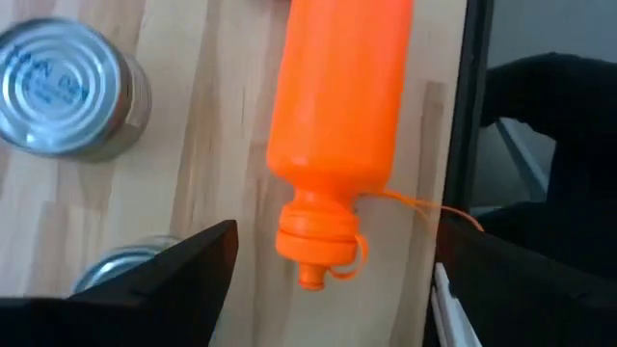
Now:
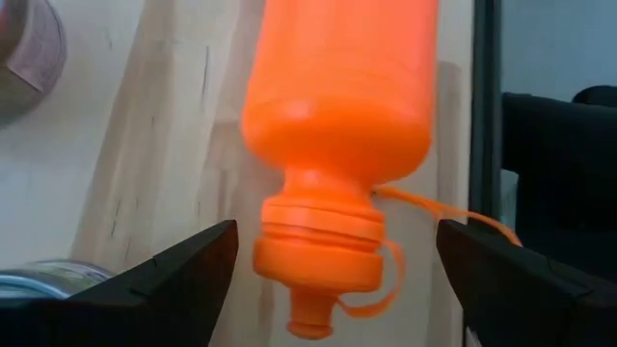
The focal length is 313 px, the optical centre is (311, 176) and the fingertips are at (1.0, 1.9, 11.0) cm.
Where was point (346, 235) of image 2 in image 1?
[326, 233]
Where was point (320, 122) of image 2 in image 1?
[312, 169]
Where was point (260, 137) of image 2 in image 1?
[278, 169]
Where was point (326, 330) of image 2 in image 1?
[320, 285]
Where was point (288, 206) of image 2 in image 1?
[293, 215]
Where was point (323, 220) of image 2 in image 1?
[313, 225]
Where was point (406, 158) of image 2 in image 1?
[372, 184]
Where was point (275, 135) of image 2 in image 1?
[287, 170]
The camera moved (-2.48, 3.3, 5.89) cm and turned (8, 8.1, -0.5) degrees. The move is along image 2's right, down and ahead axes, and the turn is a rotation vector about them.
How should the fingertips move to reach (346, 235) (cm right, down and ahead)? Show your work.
In image 1: (326, 233)
Lens distortion: small
Corrected for the turn = (326, 233) rotated by (-8, -8.1, 0.5) degrees = (281, 280)
Parallax in x = 281 - 346 = -65 px
Pixels from centre = 281 - 311 = -30 px
Depth = (focal length · move right - pixels from centre · move ahead) / parallax = (313 · (-2.48) - (-30) · 5.89) / (-65) = (-776.24 - (-176.7)) / (-65) = -599.54 / (-65) = 9.2 cm
Right of the camera = (x - centre x) · depth / focal length = (346 - 311) · 9.2 / 313 = 1.0 cm
Down from the camera = (y - centre y) · depth / focal length = (235 - 176) · 9.2 / 313 = 1.7 cm
From the fingertips = (right, down, depth) - fingertips = (1.0, 1.7, 9.2) - (1.0, 1.9, 11.0) = (0.0, -0.2, -1.8) cm
Is that point where the fingertips would close? yes
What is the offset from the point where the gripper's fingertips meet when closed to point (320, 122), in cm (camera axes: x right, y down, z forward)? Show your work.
In image 1: (312, 169)
Lens distortion: small
Corrected for the turn = (312, 169) rotated by (-8, -8.1, 0.5) degrees = (267, 213)
Parallax in y = 213 - 122 = 91 px
Pixels from centre = 213 - 176 = 37 px
Depth = (focal length · move down - pixels from centre · move ahead) / parallax = (313 · 3.3 - 37 · 5.89) / 91 = (1032.9 - 217.93) / 91 = 814.97 / 91 = 9.0 cm
Right of the camera = (x - centre x) · depth / focal length = (320 - 311) · 9.0 / 313 = 0.3 cm
Down from the camera = (y - centre y) · depth / focal length = (122 - 176) · 9.0 / 313 = -1.6 cm
From the fingertips = (right, down, depth) - fingertips = (0.3, -1.6, 9.0) - (1.0, 1.9, 11.0) = (-0.7, -3.5, -2.0) cm
Is that point where the fingertips would close? no
